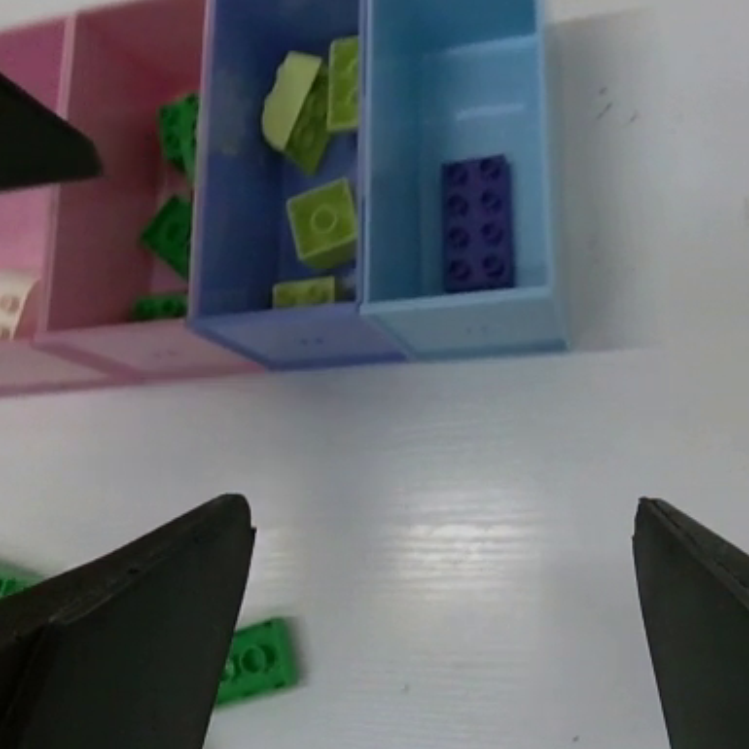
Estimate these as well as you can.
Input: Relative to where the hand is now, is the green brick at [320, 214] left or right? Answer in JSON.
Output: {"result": "left"}
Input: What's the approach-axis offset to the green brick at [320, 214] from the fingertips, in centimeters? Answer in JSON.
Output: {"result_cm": 22.3}
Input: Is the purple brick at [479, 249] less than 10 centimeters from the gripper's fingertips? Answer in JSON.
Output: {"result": false}
